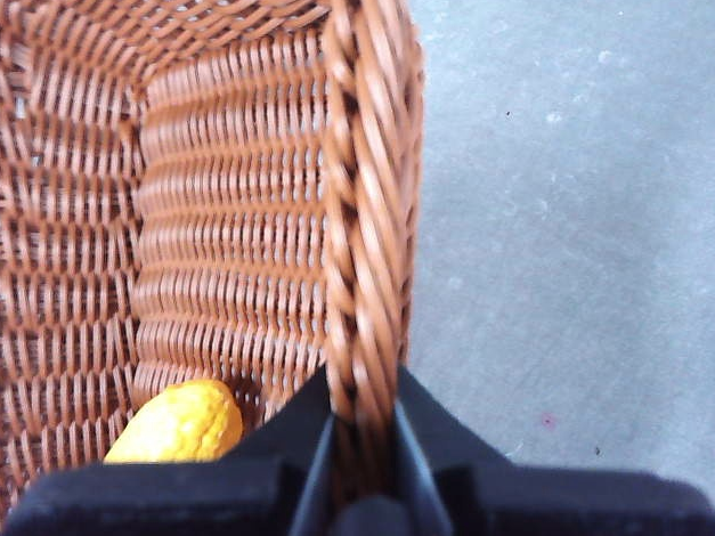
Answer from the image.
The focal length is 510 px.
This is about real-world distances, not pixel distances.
[request] What distance separates the spot at pixel (18, 84) from the spot at pixel (285, 165)? Reply in plain English.
[reply] About 11.0 cm apart.
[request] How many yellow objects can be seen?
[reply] One
[request] How far is the yellow vegetable @ (179, 422) from the spot at pixel (550, 100)? Reply in plain English.
[reply] My estimate is 43.4 cm.
[request] Please tell me the depth of the yellow vegetable @ (179, 422) as seen from the camera. Reply in plain English.
[reply] Somewhere near 16.8 cm.
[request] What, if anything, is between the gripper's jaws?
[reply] The braided rim of the brown wicker basket is between the gripper's jaws.
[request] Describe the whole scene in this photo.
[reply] A brown woven basket fills the left side of the view, with a bumpy yellow object lying inside it. Its thick braided rim runs down the middle, between the dark jaws of a gripper at the bottom. To the right is a plain grey surface with a few small specks.
